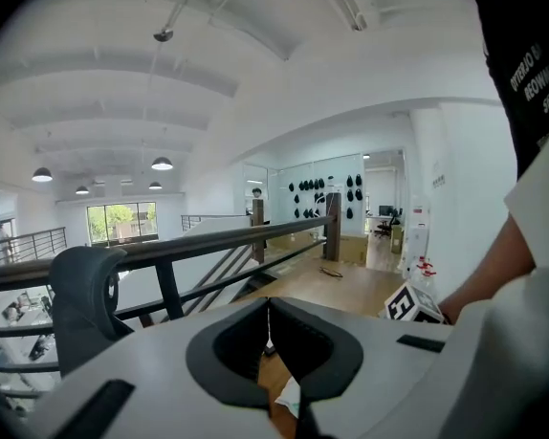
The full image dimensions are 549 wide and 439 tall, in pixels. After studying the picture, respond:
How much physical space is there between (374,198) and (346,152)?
12.268 feet

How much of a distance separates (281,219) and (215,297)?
3.046 m

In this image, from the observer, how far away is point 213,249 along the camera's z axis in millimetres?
545

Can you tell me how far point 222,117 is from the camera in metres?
2.920

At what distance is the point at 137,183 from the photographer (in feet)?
12.928

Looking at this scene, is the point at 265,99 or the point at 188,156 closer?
the point at 265,99

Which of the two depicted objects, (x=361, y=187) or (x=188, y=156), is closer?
(x=361, y=187)

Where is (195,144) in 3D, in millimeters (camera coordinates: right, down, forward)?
(-2532, -2472, 4070)

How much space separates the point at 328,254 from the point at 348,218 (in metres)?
2.034

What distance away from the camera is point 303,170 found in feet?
12.724

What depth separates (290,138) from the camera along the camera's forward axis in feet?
6.585

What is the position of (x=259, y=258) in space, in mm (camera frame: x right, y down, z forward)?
(-264, 707, 2526)

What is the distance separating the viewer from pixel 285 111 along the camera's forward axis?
1.802 m

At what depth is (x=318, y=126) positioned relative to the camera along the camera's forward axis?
1.652 m

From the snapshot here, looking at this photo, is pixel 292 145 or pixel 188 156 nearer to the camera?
pixel 292 145

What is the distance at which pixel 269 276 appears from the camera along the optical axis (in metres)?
2.196

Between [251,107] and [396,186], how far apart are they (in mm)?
6109

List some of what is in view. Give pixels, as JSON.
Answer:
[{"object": "pack", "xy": [290, 394]}]
